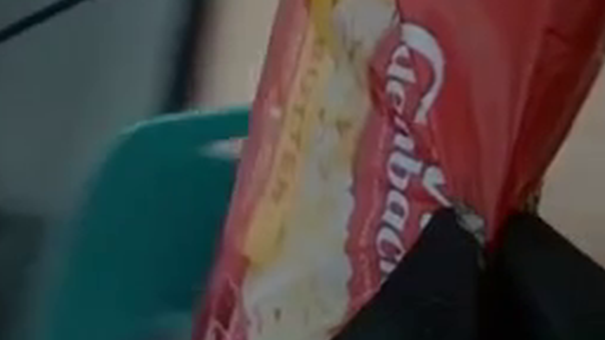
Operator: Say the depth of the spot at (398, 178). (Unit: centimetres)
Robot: 12 centimetres
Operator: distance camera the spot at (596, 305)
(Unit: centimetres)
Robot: 7 centimetres
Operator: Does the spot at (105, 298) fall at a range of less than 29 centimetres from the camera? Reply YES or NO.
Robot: NO
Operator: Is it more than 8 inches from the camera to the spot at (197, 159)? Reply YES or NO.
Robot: YES
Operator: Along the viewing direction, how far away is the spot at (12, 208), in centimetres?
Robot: 272 centimetres
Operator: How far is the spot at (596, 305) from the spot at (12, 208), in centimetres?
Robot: 282 centimetres
